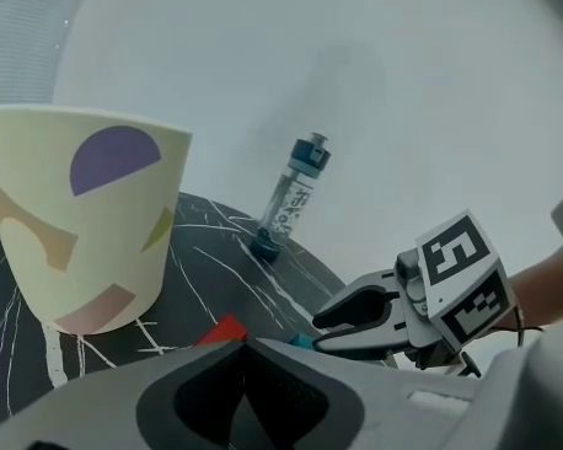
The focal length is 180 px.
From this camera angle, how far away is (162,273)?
7.17 inches

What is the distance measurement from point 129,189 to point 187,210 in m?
0.364

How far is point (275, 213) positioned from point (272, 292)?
0.496ft

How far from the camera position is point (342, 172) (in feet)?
1.994

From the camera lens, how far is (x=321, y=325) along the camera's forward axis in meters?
0.218

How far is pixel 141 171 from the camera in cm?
9.4

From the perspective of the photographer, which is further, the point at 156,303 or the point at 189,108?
the point at 189,108

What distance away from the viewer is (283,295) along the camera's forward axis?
0.306 m

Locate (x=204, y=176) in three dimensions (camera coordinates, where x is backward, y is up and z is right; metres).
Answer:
(-0.671, 0.194, -0.291)

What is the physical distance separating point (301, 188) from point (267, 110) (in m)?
0.412

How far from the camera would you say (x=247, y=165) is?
0.642 metres

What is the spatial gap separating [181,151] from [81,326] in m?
0.179

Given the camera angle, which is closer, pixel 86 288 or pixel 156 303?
pixel 86 288

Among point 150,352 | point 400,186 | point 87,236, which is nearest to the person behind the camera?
point 87,236

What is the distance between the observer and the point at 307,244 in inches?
26.58

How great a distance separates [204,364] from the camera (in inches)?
2.46

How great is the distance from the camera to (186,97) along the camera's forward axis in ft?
1.964

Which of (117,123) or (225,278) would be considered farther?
(225,278)

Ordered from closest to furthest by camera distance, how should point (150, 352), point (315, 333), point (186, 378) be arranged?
point (186, 378) → point (150, 352) → point (315, 333)

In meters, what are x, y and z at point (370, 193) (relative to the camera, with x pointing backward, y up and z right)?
(-0.607, 0.106, 0.296)

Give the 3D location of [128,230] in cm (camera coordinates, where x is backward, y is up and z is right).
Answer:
(-10.1, -0.2, -10.4)

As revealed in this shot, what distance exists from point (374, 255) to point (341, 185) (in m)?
0.272

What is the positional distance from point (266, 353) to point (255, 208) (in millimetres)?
609
